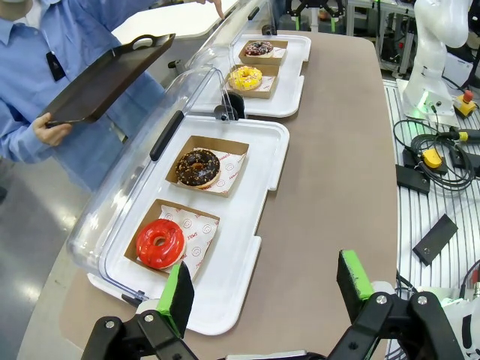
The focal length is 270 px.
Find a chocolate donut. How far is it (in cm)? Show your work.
Position in the image: (197, 170)
Edges: (176, 169), (219, 169)
Apparent size = 219 - 176 = 43 px
Real size ≈ 8.9 cm
Distance from the camera = focal length · real size / apparent size = 270 · 8.9 / 43 = 55.9 cm
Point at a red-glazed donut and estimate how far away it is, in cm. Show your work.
Position in the image: (157, 256)
Edges: (142, 262), (178, 226)
Apparent size = √((178 - 142)² + (262 - 226)²) = 51 px
Real size ≈ 9.0 cm
Distance from the camera = focal length · real size / apparent size = 270 · 9.0 / 51 = 47.6 cm
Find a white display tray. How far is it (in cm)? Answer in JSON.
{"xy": [222, 279], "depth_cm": 43.3}
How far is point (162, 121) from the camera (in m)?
0.40
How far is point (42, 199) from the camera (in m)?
1.79
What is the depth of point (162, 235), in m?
0.46
